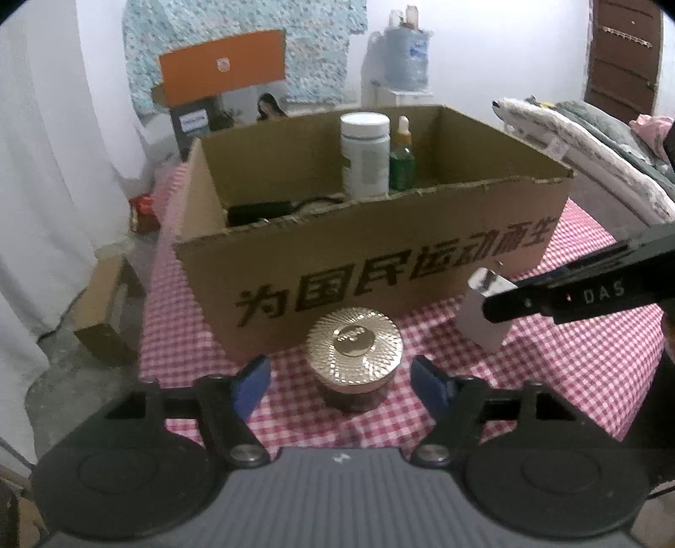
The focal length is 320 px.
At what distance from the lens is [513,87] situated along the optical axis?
183.8 centimetres

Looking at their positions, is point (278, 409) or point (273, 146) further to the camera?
point (273, 146)

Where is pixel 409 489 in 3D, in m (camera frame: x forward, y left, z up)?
(0.050, -0.013, -0.038)

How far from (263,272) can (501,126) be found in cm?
265.9

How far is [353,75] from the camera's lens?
161.3cm

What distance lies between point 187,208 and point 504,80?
8.554 feet

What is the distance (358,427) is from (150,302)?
0.228 meters

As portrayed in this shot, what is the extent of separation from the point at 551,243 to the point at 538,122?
0.539 meters

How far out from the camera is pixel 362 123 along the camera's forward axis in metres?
0.289

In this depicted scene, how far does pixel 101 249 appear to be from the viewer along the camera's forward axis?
46.47 inches

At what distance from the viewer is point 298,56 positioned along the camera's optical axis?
4.683 feet

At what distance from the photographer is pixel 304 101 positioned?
1631 mm

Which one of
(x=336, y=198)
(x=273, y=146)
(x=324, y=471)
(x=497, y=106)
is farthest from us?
(x=497, y=106)

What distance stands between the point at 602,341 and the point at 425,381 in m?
0.228

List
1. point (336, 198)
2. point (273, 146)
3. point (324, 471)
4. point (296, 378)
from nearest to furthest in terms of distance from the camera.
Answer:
1. point (324, 471)
2. point (296, 378)
3. point (273, 146)
4. point (336, 198)

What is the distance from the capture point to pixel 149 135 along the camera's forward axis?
1.430m

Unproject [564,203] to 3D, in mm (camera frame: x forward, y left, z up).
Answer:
(225, -201, 76)

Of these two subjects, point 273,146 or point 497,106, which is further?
point 497,106

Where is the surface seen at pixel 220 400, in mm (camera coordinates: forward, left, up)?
(86, 36, -34)

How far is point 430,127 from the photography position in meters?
0.371

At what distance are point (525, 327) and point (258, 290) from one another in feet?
0.704

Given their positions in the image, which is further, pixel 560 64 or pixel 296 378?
pixel 560 64

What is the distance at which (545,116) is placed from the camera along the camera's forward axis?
0.583 m
